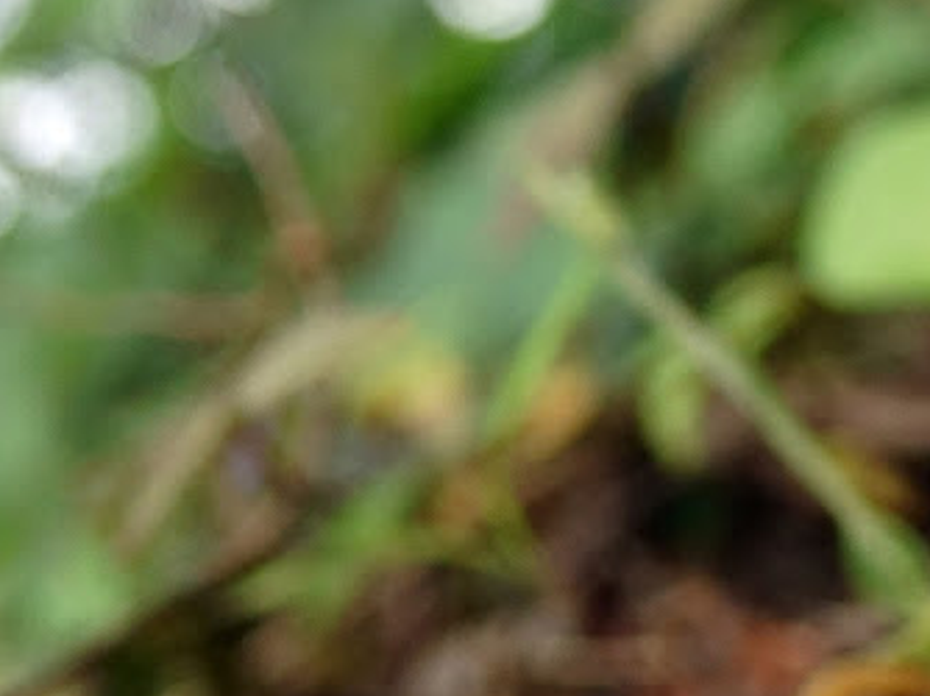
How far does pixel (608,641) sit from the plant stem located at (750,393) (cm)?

7.9 cm

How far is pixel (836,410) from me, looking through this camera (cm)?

25.2 cm

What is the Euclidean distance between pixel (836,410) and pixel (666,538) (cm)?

3.3 cm

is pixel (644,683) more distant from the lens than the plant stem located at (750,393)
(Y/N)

Y

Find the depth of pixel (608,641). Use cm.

23.6 cm

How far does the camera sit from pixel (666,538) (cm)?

25.2 cm

